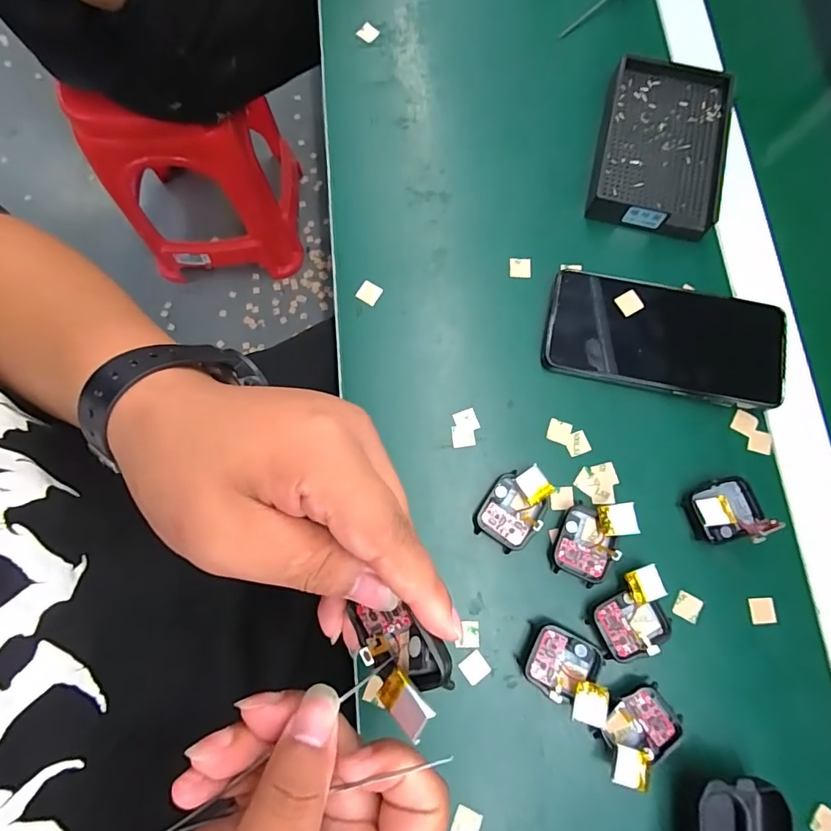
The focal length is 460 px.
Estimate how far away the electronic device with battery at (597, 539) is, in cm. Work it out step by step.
Edges: (557, 533), (639, 533)
True size ≈ 5.3 cm
Size in the image = 639 - 557 = 82 px
Depth = focal length * true size / size in the image = 460 * 5.3 / 82 = 29.7 cm
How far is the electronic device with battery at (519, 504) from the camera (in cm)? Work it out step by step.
Edges: (540, 469), (490, 537)
True size ≈ 5.6 cm
Size in the image = sqrt((540 - 490)^2 + (537 - 469)^2) = 84 px
Depth = focal length * true size / size in the image = 460 * 5.6 / 84 = 30.7 cm
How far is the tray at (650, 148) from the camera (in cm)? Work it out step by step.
Edges: (681, 63), (650, 231)
True size ≈ 13.5 cm
Size in the image = sqrt((681 - 650)^2 + (231 - 63)^2) = 171 px
Depth = focal length * true size / size in the image = 460 * 13.5 / 171 = 36.3 cm
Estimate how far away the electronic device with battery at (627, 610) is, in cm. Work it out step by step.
Edges: (631, 569), (631, 659)
True size ≈ 5.6 cm
Size in the image = 659 - 569 = 90 px
Depth = focal length * true size / size in the image = 460 * 5.6 / 90 = 28.6 cm
